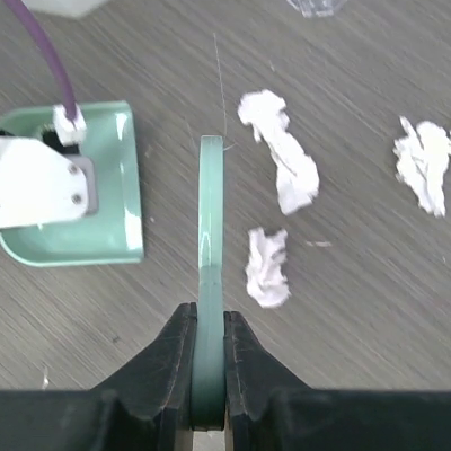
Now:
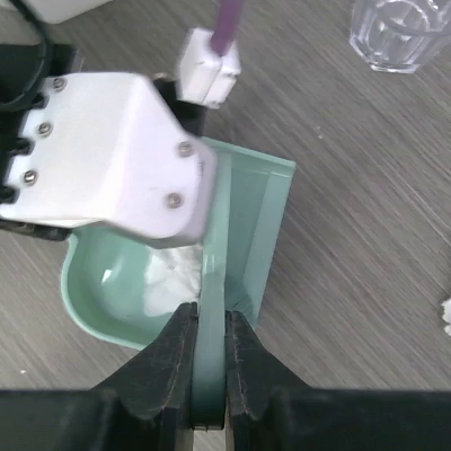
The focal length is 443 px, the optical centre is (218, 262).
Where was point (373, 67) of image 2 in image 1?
[304, 13]
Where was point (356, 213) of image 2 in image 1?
[304, 117]
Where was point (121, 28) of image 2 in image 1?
[124, 14]
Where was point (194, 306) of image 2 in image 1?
on the gripper
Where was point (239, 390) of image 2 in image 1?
on the gripper
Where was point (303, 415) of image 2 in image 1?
on the gripper
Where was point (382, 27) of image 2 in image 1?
out of view
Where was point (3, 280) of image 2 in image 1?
hidden
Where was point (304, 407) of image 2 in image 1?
on the gripper
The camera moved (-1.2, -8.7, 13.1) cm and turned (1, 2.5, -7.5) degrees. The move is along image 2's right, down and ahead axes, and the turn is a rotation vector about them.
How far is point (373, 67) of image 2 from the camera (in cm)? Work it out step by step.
In image 1: (304, 13)
Lens distortion: small
With the camera's turn undone = (304, 13) rotated by (-1, -2.5, 7.5) degrees = (314, 37)
Parallax in x = 314 - 373 = -59 px
Pixels from centre = 314 - 218 = 96 px
Depth = (focal length * move right - pixels from centre * move ahead) / parallax = (443 * (-1.2) - 96 * 13.1) / (-59) = (-531.6 - 1257.6) / (-59) = -1789.2 / (-59) = 30.3 cm
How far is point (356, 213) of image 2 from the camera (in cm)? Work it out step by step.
In image 1: (304, 117)
Lens distortion: small
With the camera's turn undone = (304, 117) rotated by (-1, -2.5, 7.5) degrees = (301, 138)
Parallax in y = 138 - 213 = -75 px
Pixels from centre = 138 - 262 = -124 px
Depth = (focal length * move down - pixels from centre * move ahead) / parallax = (443 * (-8.7) - (-124) * 13.1) / (-75) = (-3854.1 - (-1624.4)) / (-75) = -2229.7 / (-75) = 29.7 cm
